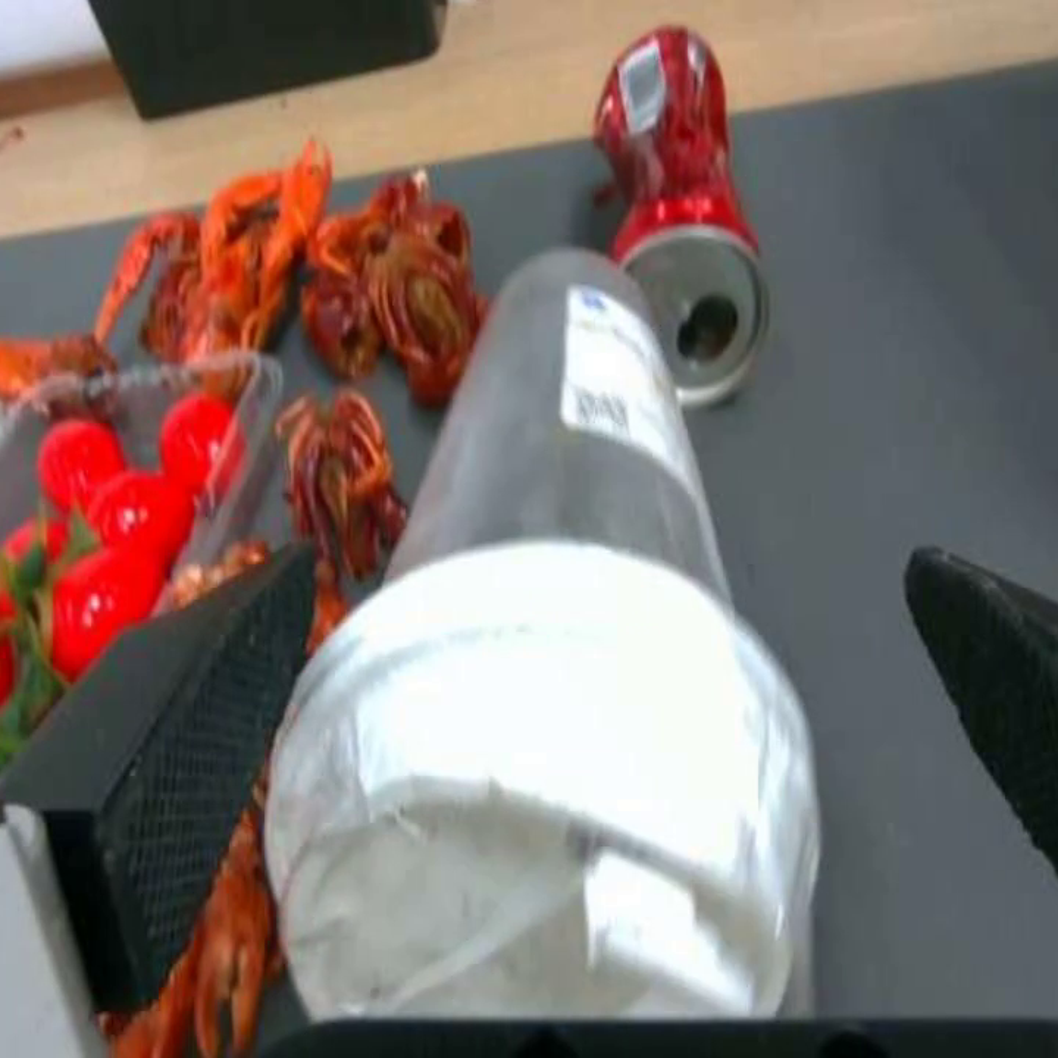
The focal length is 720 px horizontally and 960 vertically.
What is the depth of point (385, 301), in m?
0.28
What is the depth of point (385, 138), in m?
0.43
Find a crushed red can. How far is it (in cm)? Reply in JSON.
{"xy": [672, 160], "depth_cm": 25.9}
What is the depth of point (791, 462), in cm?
23.1
